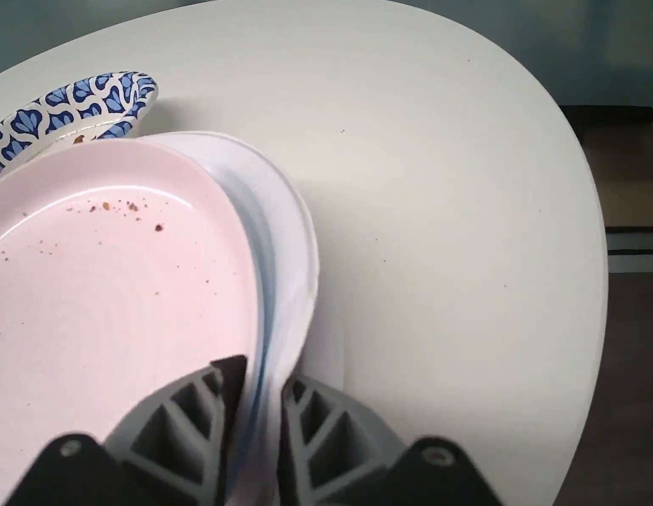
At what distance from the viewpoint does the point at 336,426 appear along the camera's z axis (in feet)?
0.289

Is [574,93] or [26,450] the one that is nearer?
[26,450]

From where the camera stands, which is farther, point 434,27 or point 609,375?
point 609,375

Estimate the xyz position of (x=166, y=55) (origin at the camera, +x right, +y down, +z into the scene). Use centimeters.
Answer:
(-19.0, -24.5, 47.0)

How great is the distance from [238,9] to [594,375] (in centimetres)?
60.5

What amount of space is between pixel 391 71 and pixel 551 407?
0.289 m

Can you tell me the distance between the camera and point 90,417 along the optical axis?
13.0 cm

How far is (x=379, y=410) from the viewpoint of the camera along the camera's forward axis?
158 mm

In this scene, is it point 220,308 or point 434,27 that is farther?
point 434,27

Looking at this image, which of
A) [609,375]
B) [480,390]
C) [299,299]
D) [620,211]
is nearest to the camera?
[299,299]

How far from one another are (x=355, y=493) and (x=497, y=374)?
0.115m

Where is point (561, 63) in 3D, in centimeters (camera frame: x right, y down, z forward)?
(44.9, -35.2, 76.5)

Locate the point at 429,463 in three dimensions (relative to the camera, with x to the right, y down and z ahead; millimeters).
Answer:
(19, 38, 74)

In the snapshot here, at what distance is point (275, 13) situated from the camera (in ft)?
1.685

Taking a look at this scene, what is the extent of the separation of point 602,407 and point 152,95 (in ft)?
3.289

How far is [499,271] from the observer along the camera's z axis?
19.7 cm

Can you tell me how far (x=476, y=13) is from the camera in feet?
2.328

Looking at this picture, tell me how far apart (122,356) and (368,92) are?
276mm

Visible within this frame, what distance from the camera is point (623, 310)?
0.994 meters

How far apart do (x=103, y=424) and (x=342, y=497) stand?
0.103m

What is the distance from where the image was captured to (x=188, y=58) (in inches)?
17.69

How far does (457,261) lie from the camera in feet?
0.669

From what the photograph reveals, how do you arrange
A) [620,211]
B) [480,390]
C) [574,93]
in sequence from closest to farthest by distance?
1. [480,390]
2. [574,93]
3. [620,211]
